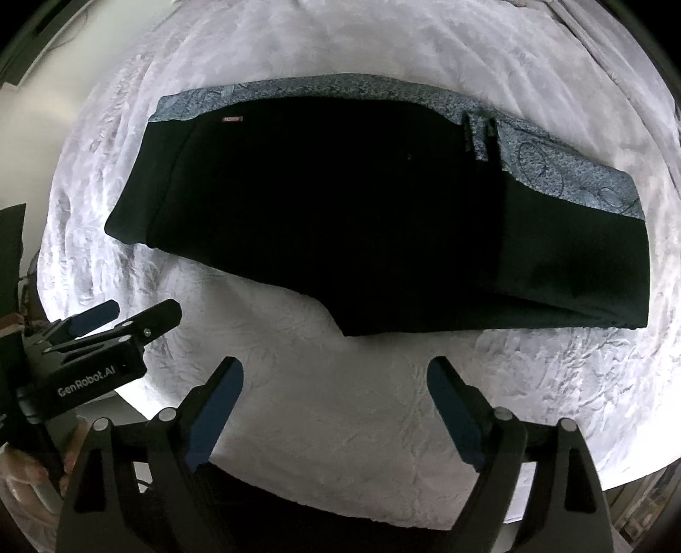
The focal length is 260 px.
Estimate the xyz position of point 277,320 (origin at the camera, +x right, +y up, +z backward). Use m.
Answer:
(-0.046, -0.026, -0.204)

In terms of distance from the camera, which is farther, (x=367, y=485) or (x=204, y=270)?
(x=204, y=270)

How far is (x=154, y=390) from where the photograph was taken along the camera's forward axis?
21.3 centimetres

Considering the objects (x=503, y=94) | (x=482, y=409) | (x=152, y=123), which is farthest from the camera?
(x=152, y=123)

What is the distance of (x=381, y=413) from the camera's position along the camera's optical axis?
0.182m

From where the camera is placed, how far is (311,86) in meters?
0.183

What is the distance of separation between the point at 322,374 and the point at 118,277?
261 millimetres

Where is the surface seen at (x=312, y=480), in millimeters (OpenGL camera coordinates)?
(-19, -166, -180)

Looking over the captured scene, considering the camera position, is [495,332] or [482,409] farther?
[495,332]

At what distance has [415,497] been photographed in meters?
0.164

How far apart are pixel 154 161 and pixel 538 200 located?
37.4 centimetres

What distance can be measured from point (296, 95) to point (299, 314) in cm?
19.7

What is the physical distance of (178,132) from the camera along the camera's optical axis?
0.689 feet

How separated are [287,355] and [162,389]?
15.0cm

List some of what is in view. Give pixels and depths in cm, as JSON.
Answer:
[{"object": "white textured bedspread", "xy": [340, 425], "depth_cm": 18.5}]

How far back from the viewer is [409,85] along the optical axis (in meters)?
0.168

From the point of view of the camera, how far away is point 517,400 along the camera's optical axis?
164mm

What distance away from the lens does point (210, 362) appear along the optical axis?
206 mm
